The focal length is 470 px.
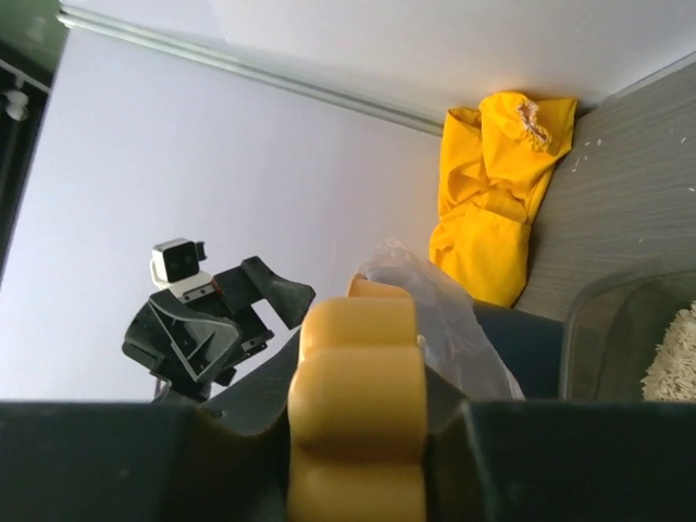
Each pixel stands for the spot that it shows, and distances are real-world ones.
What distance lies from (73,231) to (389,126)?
68.2 centimetres

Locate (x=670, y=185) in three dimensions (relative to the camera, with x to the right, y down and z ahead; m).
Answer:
(0.317, -0.074, 0.453)

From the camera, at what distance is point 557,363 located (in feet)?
1.44

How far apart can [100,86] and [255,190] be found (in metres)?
0.37

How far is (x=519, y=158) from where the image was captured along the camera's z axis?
0.74 metres

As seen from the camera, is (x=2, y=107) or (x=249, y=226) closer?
(x=249, y=226)

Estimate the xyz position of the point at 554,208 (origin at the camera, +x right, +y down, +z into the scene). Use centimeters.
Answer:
(30.9, -7.9, 69.6)

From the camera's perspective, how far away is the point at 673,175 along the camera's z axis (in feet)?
1.48

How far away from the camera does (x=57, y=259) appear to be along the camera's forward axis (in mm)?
957

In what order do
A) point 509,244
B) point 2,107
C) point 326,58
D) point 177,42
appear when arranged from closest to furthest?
point 509,244, point 326,58, point 177,42, point 2,107

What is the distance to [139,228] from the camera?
3.164 feet

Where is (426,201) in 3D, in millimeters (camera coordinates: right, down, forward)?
(169, -126, 1006)

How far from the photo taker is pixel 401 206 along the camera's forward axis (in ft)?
3.29

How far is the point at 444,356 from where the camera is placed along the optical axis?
1.228ft

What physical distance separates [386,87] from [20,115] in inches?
93.70

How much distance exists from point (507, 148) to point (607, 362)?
47.1 centimetres

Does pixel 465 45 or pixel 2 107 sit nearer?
pixel 465 45

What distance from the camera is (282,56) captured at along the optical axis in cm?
87.8

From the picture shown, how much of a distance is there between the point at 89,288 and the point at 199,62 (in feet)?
1.68

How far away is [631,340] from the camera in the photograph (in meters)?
0.36

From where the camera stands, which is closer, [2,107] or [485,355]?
[485,355]

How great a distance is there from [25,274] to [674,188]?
109.8cm

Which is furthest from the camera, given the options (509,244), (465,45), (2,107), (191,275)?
(2,107)
